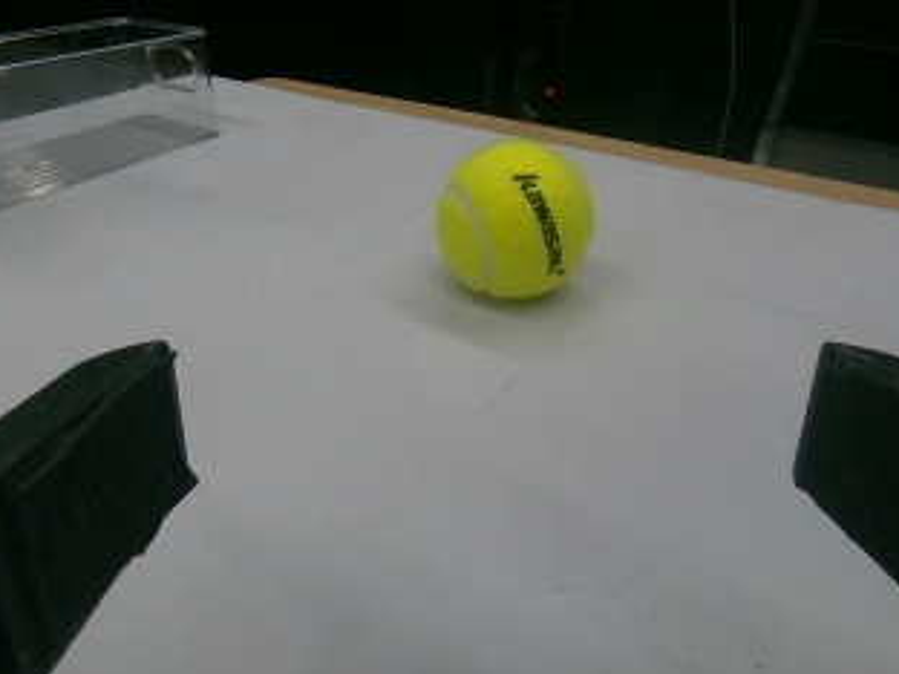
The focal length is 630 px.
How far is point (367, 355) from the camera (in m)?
0.25
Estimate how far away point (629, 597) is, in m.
0.16
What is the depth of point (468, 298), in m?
0.28
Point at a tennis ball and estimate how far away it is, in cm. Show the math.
Pixel: (517, 205)
Opposite edges: (514, 139), (514, 298)
Apparent size = 298 - 139 = 159 px
True size ≈ 6.4 cm
Depth = focal length · true size / apparent size = 630 · 6.4 / 159 = 25.4 cm
